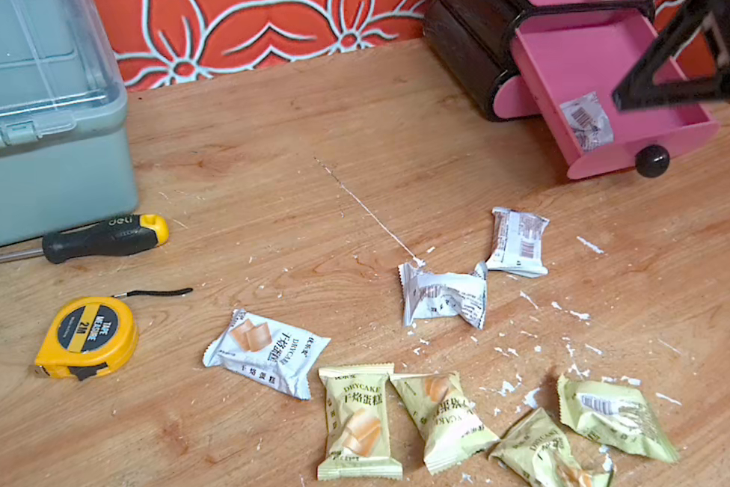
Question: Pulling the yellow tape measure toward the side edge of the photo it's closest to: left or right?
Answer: left

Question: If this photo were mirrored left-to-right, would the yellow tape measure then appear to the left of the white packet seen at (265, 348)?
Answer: no

